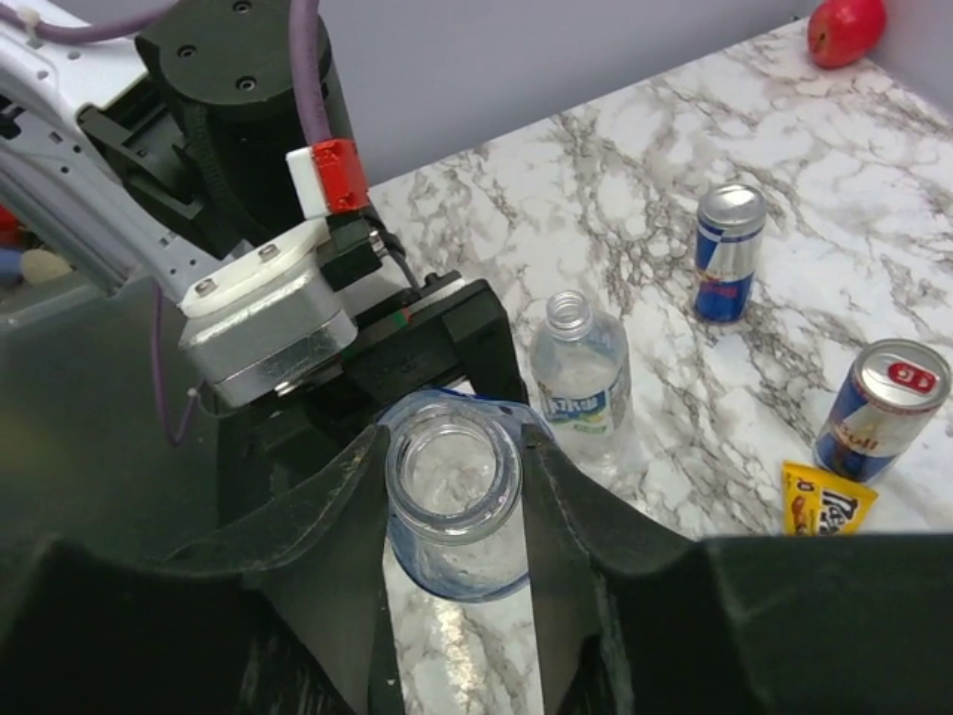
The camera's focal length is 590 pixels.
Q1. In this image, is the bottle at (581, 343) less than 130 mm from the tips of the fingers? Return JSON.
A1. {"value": false}

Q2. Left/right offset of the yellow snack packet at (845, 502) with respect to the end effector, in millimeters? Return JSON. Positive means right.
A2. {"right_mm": 276}

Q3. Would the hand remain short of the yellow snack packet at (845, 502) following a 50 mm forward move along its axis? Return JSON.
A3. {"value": true}

